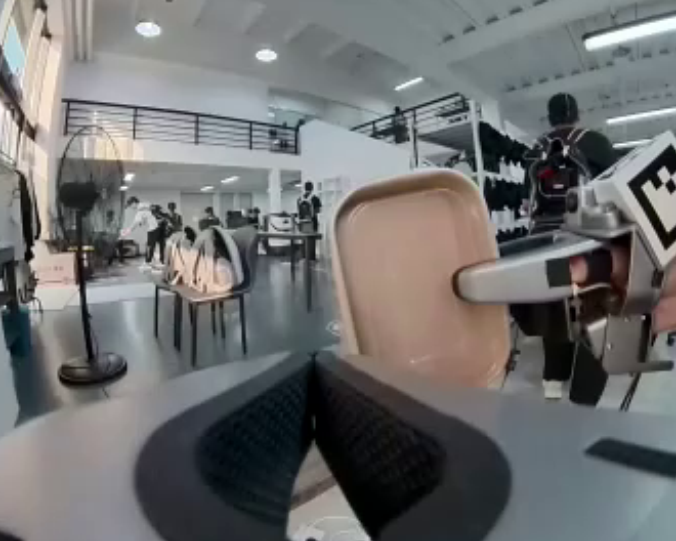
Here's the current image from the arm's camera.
How far is the container at (418, 275) away from the surface at (185, 283) in m?
2.10 m

How far away does the container at (418, 275) sit from the point where this was shot in m?
0.21 m

Estimate the camera's range to the surface at (507, 228). I need it in m.
2.44 m

Please report the distance between the lens and the surface at (509, 201). I need it in m.
2.36 m

What's the z-distance of the surface at (257, 156) from the camera in m?
6.60 m

Which one is closer to the lens, the surface at (48, 173) or the surface at (322, 15), in this image?
The surface at (322, 15)

